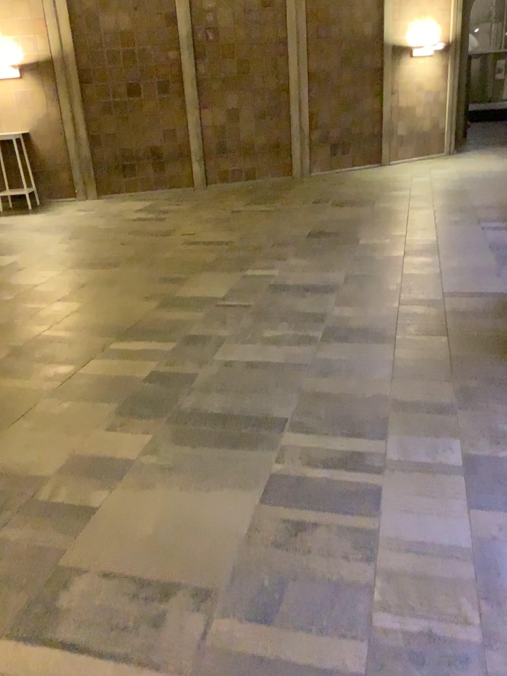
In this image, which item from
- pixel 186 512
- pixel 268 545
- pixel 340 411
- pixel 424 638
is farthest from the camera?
pixel 340 411

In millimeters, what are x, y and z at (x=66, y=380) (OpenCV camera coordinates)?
(-1075, 247, 3340)

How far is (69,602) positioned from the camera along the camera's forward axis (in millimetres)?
1824

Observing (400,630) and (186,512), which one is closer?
(400,630)

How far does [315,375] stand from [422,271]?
6.79 ft

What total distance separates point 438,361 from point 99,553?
210cm

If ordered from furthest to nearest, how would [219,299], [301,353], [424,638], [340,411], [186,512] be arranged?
1. [219,299]
2. [301,353]
3. [340,411]
4. [186,512]
5. [424,638]

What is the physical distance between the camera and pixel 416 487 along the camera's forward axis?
2248 mm

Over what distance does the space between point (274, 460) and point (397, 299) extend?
85.5 inches

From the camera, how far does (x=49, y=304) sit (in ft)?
15.4

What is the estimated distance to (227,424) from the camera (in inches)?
110

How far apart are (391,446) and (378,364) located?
82 centimetres

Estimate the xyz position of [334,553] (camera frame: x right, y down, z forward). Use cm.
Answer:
(27, 72, 195)

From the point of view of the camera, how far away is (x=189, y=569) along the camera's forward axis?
1923mm

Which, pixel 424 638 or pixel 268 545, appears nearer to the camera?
pixel 424 638

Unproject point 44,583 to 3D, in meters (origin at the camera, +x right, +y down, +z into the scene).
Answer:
(-0.68, 0.80, 1.90)

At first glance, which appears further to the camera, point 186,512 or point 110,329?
point 110,329

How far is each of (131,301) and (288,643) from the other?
3356mm

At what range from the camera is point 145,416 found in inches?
114

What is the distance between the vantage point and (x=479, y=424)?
2.66 metres

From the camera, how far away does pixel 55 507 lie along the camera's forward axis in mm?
2268

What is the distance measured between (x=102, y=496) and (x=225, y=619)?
809 mm

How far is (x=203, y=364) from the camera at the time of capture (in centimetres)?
344
